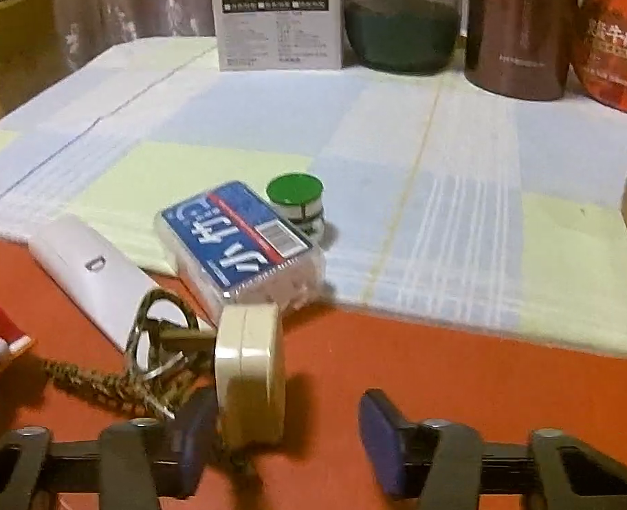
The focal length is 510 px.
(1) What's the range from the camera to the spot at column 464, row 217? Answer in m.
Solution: The estimated depth of the spot at column 464, row 217 from the camera is 0.303 m.
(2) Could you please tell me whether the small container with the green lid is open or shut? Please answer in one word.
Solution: Shut
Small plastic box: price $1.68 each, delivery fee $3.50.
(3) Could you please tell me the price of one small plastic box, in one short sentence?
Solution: One small plastic box costs $1.68.
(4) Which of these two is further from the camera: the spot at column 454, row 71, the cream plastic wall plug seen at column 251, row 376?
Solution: Checking the spot at column 454, row 71 against the cream plastic wall plug seen at column 251, row 376, the farther from the camera turns out to be the spot at column 454, row 71.
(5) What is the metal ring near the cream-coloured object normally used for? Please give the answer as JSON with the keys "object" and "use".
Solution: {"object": "metal ring", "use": "holding keys or small items together"}
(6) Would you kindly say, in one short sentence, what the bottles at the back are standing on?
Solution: The bottles are standing on a checked cloth.
